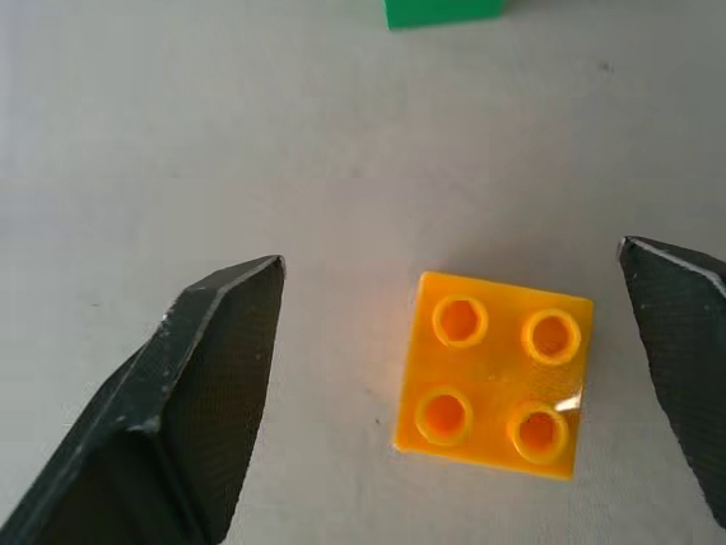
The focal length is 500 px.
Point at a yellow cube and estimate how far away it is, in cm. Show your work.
Pixel: (496, 373)
Opposite edges: (480, 466), (512, 285)
Span in the image = sqrt((512 - 480)**2 + (466 - 285)**2) = 184 px
True span ~ 3.5 cm
Depth = focal length * true span / span in the image = 500 * 3.5 / 184 = 9.5 cm
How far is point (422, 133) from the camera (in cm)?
13.3
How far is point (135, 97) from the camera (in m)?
0.14
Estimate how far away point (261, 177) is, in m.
0.13
